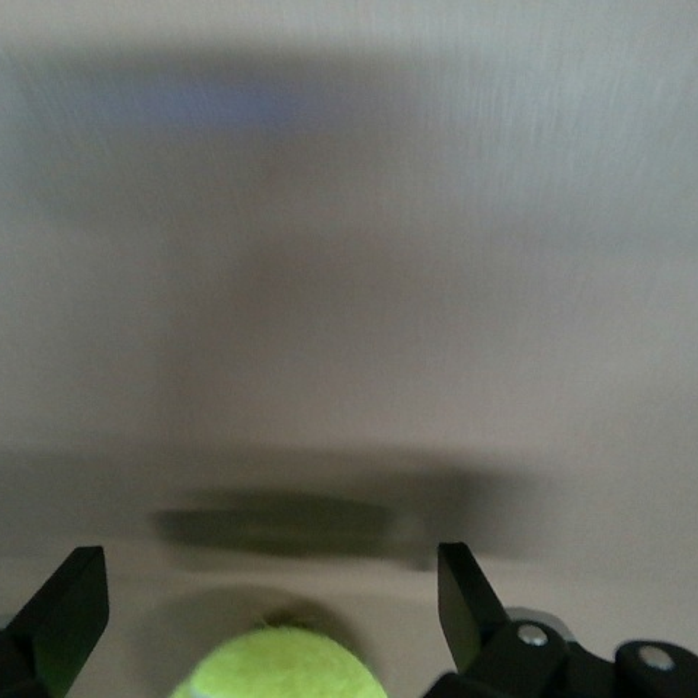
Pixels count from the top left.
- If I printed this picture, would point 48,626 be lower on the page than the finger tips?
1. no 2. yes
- 2
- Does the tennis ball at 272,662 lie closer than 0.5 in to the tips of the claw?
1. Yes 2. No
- 2
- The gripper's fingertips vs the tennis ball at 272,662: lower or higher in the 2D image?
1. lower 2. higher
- 2
